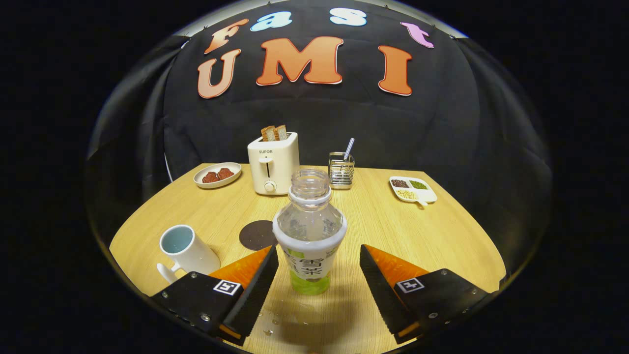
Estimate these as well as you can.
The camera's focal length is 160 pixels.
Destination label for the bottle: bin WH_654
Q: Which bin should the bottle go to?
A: Bin WH_654
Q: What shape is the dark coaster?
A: Round and flat
Q: Roughly how far is the surface at [213, 278] from the surface at [449, 205] in the actual scene? (Unit: m)
A: about 0.572m
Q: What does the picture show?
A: A gripper faces a clear bottle on a wooden table with a toaster, a mug, a glass and plates of food, in front of a black curtain with colourful letters.
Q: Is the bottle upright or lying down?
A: The bottle is standing upright.
